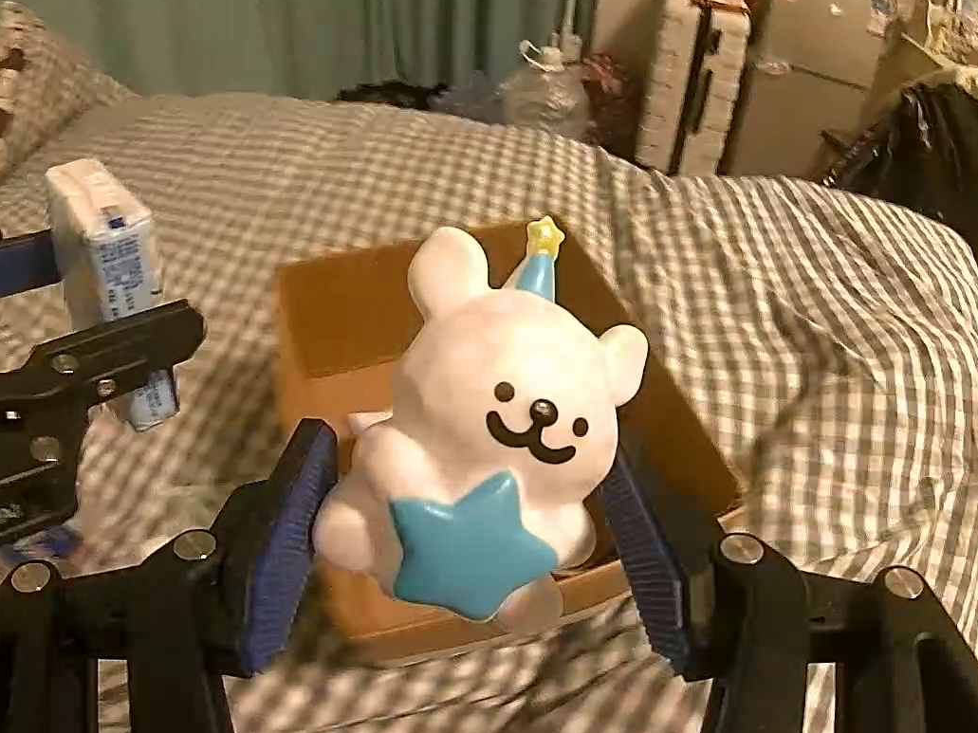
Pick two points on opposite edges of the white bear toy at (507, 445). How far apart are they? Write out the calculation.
Real span ~ 3.7 cm
Edges: (391, 399), (603, 483)
Apparent span = sqrt((603 - 391)**2 + (483 - 399)**2) = 228 px
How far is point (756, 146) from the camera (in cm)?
163.4
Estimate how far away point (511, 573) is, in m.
0.083
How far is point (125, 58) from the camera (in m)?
1.045
